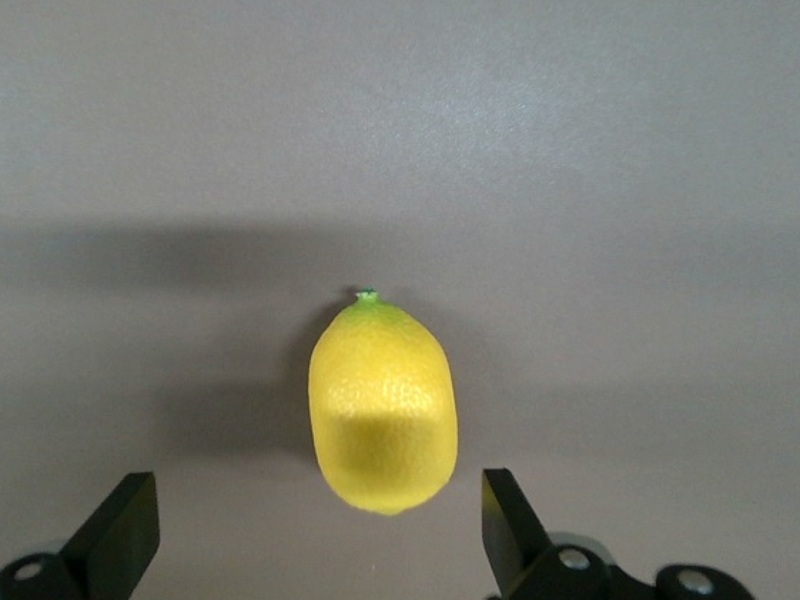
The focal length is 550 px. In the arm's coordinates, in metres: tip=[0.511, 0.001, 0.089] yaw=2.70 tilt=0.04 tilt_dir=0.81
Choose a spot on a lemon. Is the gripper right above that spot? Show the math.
Lemon: at (382, 404)
Going straight down, the gripper lands at: (327, 424)
Offset right in the image ≈ 0.020 m
Offset up in the image ≈ 0.009 m
Image right, in the arm's axes = (cos(yaw), sin(yaw)) = (cos(2.70), sin(2.70)) = (-0.904, 0.427)
Image up, in the arm's axes = (-sin(yaw), cos(yaw)) = (-0.427, -0.904)
Move = offset right × image right + offset up × image up = 0.020 × (-0.904, 0.427) + 0.009 × (-0.427, -0.904) = (-0.022, 0.000) m
Target = tip + move = (0.511, 0.001) + (-0.022, 0.000) = (0.489, 0.001) m
Length of the move = √((-0.022)² + 0.000²) = 0.022 m
Lined up (within 0.02 m)? 0.022 ≥ 0.02, so no
